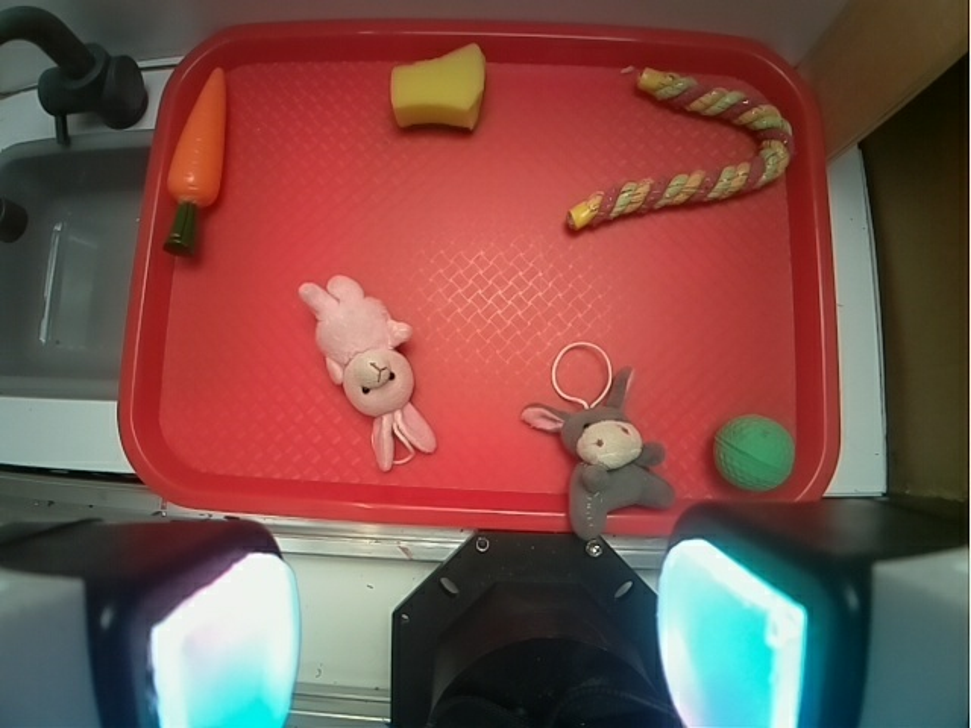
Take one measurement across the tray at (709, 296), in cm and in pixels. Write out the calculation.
Real span ≈ 40.9 cm
Opposite edges: (136, 263), (831, 288)
Span in the image = √((831 - 136)² + (288 - 263)²) = 695 px
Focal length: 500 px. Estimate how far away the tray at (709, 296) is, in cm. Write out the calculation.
Distance = focal length × real span / span in the image = 500 × 40.9 / 695 = 29.4 cm
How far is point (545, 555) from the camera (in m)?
0.267
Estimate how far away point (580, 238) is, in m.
0.297
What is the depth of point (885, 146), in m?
0.286
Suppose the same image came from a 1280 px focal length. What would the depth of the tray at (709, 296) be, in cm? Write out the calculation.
Distance = focal length × real span / span in the image = 1280 × 40.9 / 695 = 75.3 cm
